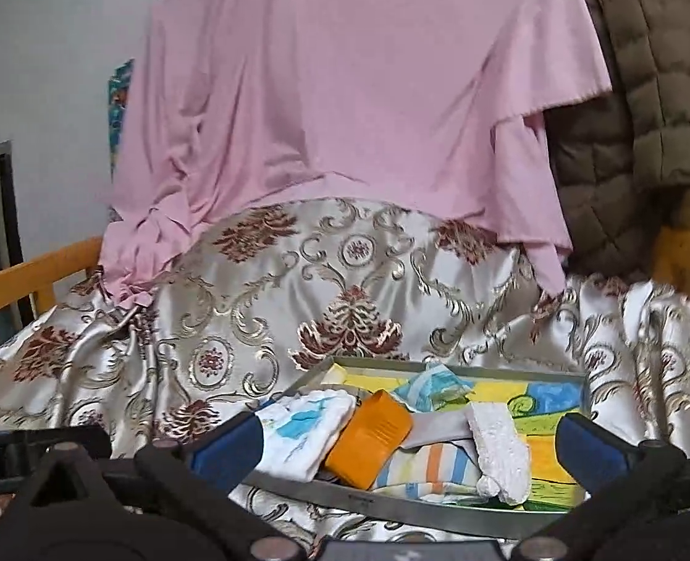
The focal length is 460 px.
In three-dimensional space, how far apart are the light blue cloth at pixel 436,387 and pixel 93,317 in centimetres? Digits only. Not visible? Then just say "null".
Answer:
58.3
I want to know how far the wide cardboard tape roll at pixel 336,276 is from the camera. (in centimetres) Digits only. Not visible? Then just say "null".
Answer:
null
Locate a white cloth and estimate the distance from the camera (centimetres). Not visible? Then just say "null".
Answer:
312,433, 40.3 centimeters
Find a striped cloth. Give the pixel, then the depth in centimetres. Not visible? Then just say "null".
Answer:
436,485, 35.4 centimeters
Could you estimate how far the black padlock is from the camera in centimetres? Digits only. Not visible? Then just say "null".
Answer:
null
